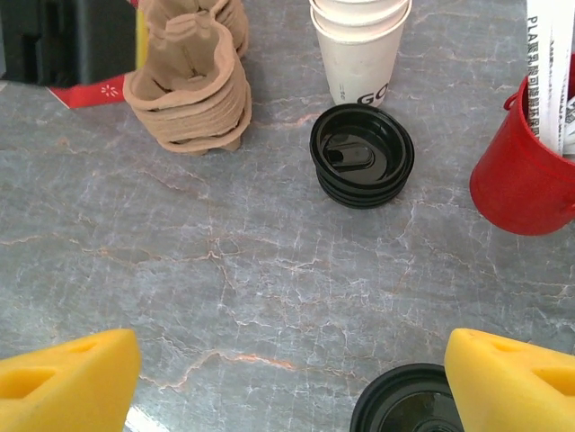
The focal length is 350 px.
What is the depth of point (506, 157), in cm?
26.3
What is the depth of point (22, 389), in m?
0.071
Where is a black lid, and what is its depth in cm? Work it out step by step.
Position in the image: (362, 150)
Endpoints: (349, 104), (377, 205)
Size in pixels = √((377 − 349)² + (205 − 104)²) = 105 px
Physical size ≈ 9.6 cm
Distance = focal length × physical size ÷ size in pixels = 350 × 9.6 ÷ 105 = 32.0 cm
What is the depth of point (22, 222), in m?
0.414
